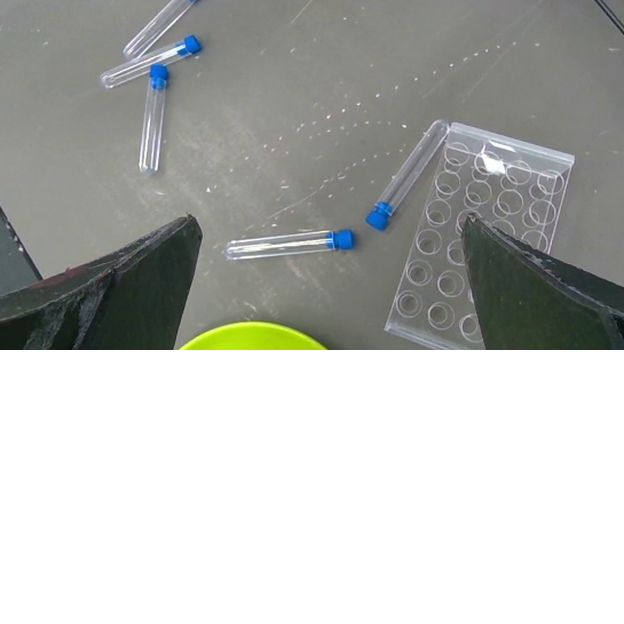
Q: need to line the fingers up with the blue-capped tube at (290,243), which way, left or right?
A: Left
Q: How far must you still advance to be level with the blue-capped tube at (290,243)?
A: Approx. 0.079 m
